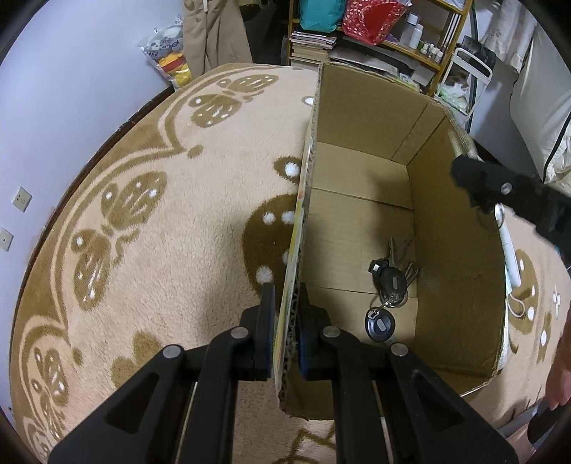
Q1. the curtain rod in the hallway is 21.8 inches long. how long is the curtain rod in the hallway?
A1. the curtain rod in the hallway is 21.8 inches long.

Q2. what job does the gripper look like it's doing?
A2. picking or placing items in a box

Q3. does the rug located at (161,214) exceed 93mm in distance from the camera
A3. yes

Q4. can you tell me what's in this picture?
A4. a black gripper is held over an open cardboard box with a few dark items inside, sitting on a beige and brown patterned rug, with a cluttered shelf behind it.

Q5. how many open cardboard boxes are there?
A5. there's one open cardboard box.

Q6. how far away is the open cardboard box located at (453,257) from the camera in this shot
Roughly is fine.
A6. around 145mm

